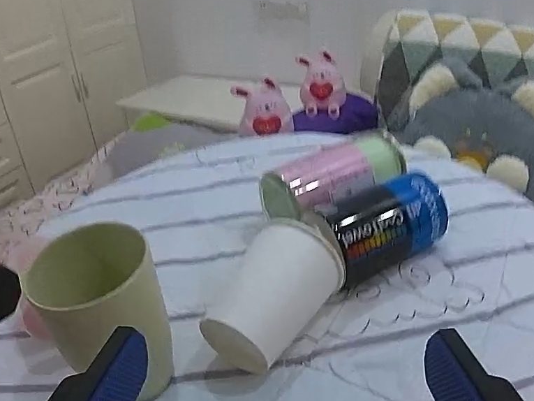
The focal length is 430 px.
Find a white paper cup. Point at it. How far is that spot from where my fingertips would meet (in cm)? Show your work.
Where the fingertips would meet: at (288, 342), depth: about 12.9 cm
White paper cup: at (290, 272), depth: about 27.1 cm
Ahead = object depth - fingertip depth = 27.1 - 12.9 = 14.2 cm
Right of the fingertips: about 0.2 cm
Down from the fingertips: about -0.6 cm
Total distance = sqrt(ahead^2 + right^2 + down^2) = sqrt(14.2^2 + 0.2^2 + (-0.6)^2) = 14.2 cm
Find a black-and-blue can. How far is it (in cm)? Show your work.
Position in the image: (398, 218)
Edges: (364, 191), (401, 261)
Size in the image = sqrt((401 - 364)^2 + (261 - 191)^2) = 79 px
Physical size: about 6.1 cm
Depth = focal length * physical size / size in the image = 430 * 6.1 / 79 = 33.2 cm
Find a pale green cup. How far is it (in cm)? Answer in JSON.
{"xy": [91, 281], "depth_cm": 25.8}
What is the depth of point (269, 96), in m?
0.830
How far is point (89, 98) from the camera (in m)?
1.881
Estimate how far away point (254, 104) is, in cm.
83.5
